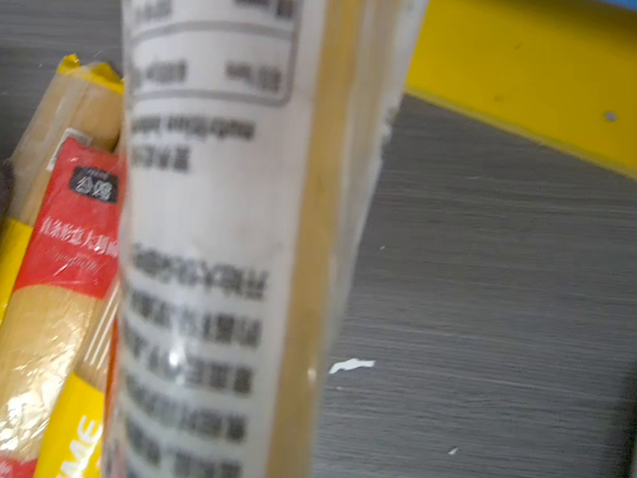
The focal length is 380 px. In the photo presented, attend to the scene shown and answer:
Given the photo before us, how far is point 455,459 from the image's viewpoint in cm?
33.6

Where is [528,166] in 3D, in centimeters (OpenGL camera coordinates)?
(17.0, 6.0, -39.0)

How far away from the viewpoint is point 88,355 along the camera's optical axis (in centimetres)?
22.8

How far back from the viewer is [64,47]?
1.013ft

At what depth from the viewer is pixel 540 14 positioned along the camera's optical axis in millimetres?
406

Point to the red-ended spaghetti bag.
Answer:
[215,217]

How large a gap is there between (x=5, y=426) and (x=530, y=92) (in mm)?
486

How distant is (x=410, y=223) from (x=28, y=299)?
1.011 feet

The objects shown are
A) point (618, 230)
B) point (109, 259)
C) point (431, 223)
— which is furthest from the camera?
point (618, 230)

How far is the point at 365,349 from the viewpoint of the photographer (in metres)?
0.333

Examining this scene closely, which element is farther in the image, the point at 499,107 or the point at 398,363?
the point at 499,107

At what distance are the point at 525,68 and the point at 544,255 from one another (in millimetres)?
153

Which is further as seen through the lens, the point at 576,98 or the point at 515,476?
the point at 576,98

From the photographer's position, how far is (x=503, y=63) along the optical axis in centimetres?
38.9

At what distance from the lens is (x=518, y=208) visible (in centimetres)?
38.1

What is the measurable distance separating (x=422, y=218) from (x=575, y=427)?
0.575ft

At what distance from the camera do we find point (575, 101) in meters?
0.396

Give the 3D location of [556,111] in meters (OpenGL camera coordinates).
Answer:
(0.192, 0.104, -0.391)
